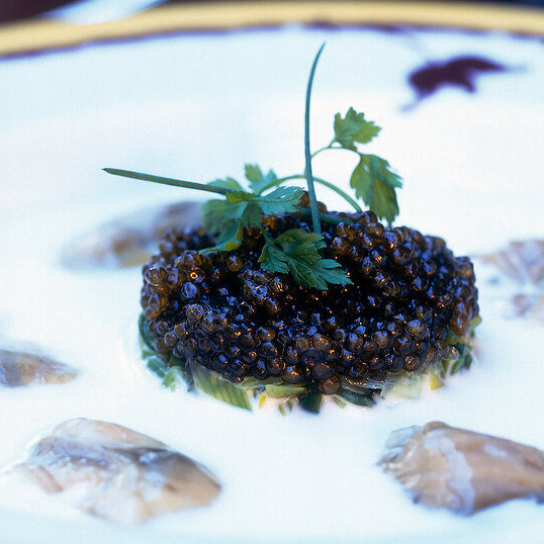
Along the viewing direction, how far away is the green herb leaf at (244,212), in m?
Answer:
~0.402 m
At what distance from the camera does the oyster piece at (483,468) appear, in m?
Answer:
~0.365 m
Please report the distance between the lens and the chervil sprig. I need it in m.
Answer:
~0.401 m
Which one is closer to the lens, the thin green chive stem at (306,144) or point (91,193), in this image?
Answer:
The thin green chive stem at (306,144)
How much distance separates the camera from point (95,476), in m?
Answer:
~0.365 m
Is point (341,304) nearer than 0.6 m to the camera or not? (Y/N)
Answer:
Y
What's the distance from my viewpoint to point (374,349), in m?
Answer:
~0.388 m
